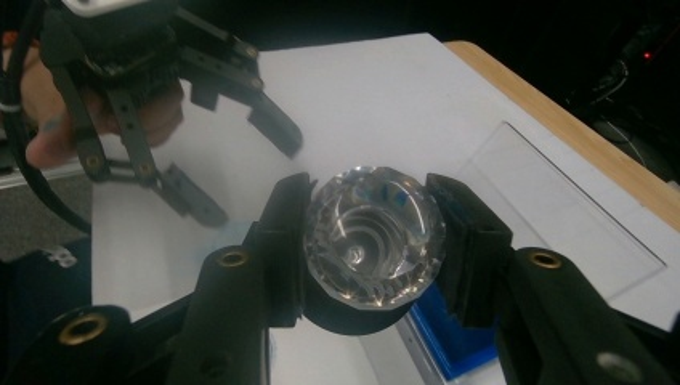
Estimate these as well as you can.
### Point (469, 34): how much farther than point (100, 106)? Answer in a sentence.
Relative to the camera, point (469, 34) is deeper than point (100, 106) by 118.5 centimeters.

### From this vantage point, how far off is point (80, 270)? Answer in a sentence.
Relative to the camera, point (80, 270) sits at a depth of 29.8 centimeters.

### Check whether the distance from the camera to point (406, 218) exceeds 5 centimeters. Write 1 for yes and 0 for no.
1

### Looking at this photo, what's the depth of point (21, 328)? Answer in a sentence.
Point (21, 328) lies at roughly 26.0 centimeters from the camera.

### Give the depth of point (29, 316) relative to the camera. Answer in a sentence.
Measured from the camera, point (29, 316) is 26.6 centimeters away.

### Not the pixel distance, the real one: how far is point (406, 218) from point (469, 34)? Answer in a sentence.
Point (406, 218) and point (469, 34) sit about 151.3 centimeters from each other.

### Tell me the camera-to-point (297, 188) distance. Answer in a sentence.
Measured from the camera, point (297, 188) is 9.7 centimeters away.

